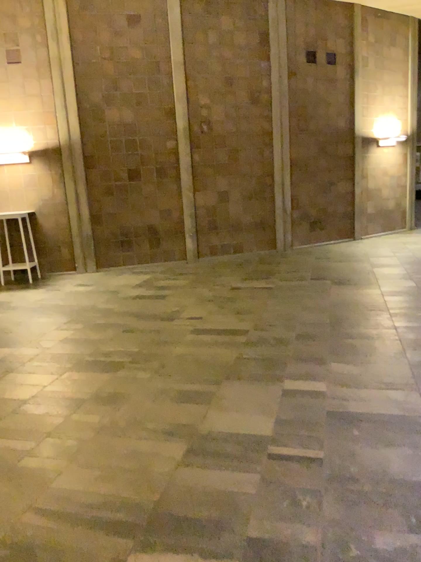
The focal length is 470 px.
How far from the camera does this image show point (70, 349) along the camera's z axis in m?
4.47

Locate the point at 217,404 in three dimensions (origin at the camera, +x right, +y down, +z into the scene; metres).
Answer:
(0.05, 0.87, 3.16)

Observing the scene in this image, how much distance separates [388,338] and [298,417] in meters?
1.68

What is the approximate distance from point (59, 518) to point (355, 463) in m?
1.48

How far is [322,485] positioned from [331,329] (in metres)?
2.41

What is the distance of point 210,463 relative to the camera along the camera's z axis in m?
2.49

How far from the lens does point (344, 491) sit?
2205 mm

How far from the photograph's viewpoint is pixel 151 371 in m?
3.83

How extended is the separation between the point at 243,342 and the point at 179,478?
2.11 metres

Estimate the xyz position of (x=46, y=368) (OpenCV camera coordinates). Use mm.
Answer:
(-1403, 805, 4004)

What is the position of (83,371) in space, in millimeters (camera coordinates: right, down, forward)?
(-1055, 803, 3902)

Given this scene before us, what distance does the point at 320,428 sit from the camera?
9.10ft

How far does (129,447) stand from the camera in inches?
106

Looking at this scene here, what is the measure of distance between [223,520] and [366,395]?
149 centimetres

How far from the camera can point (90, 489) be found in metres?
2.33

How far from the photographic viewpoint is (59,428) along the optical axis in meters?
2.96

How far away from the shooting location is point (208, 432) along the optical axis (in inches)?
110
